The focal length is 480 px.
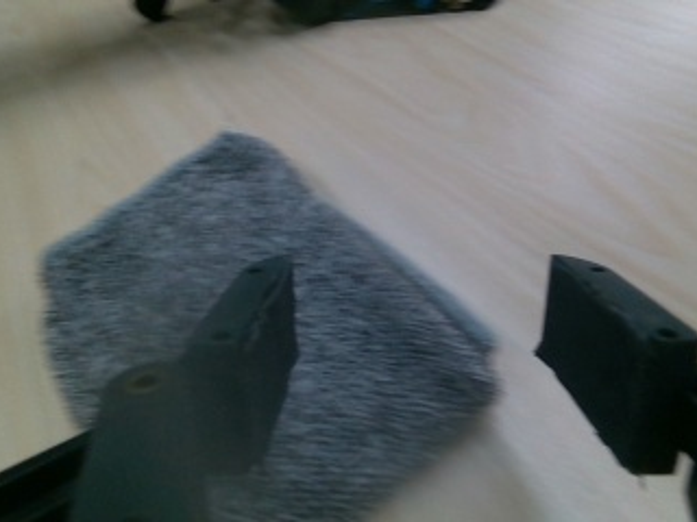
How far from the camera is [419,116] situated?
0.241 meters

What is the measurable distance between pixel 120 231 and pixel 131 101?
0.125 m

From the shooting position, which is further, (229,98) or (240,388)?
(229,98)

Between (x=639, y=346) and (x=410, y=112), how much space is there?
7.79 inches

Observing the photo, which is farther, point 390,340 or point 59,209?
point 59,209

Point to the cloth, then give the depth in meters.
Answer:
[190, 251], 0.198 meters

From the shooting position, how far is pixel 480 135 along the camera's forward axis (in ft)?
0.734

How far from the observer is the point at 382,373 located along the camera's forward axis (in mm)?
140

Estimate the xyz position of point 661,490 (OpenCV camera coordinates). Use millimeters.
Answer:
(85, 63, 123)

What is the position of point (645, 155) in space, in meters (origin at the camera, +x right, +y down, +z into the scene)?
(0.130, -0.046, 0.197)

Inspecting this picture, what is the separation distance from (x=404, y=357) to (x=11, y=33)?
0.429 meters

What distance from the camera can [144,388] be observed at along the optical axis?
67 millimetres

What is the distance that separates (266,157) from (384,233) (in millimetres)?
67

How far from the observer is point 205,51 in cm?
32.0

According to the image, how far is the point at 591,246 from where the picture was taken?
0.572 ft

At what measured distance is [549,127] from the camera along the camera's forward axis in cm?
21.9

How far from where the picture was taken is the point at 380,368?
141mm

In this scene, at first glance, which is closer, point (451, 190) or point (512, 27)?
point (451, 190)
